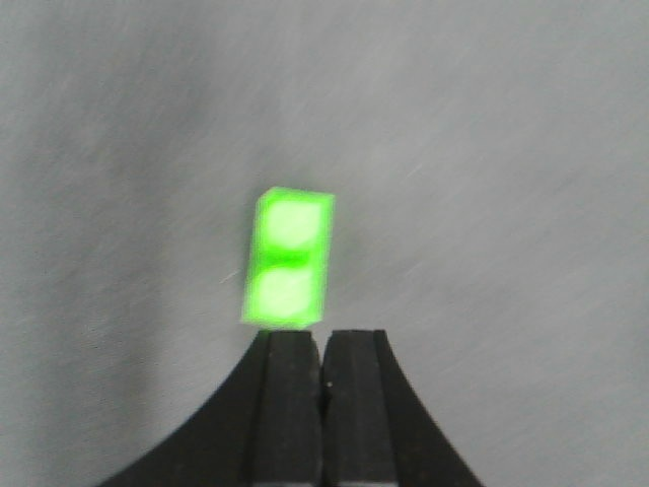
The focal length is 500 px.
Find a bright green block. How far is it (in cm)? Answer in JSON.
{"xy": [289, 259], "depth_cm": 25.3}
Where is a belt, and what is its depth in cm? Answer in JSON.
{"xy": [507, 152], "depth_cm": 26.9}
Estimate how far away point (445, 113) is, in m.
0.269
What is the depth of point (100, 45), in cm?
27.5
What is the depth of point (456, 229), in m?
0.267
